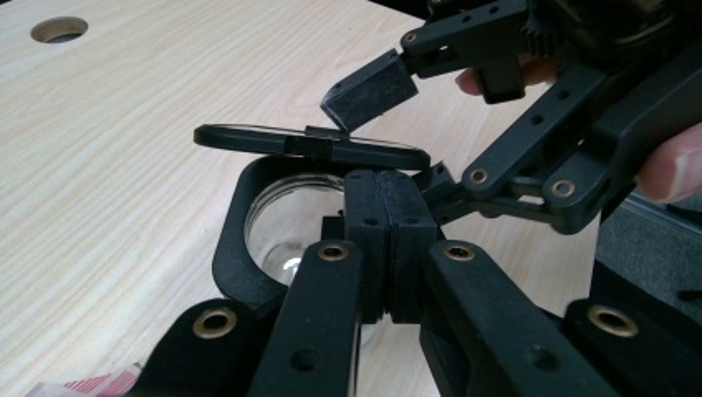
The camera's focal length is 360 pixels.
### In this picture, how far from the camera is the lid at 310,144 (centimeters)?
Roughly 14.4cm

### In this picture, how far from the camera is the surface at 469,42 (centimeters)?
Roughly 14.6cm

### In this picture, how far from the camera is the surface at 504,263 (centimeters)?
Roughly 24.4cm

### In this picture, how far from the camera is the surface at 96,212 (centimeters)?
Roughly 24.0cm

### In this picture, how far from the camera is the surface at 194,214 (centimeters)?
Roughly 24.6cm

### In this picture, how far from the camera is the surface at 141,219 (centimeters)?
Roughly 24.0cm

